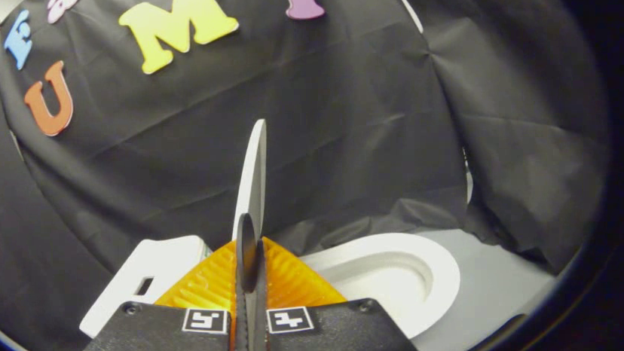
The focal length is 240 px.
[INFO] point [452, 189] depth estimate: 110 centimetres
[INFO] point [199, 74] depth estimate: 75 centimetres
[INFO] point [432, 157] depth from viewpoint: 108 centimetres
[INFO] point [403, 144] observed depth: 105 centimetres
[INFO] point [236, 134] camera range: 88 centimetres
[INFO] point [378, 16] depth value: 76 centimetres
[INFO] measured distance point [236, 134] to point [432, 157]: 91 centimetres
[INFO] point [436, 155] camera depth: 108 centimetres
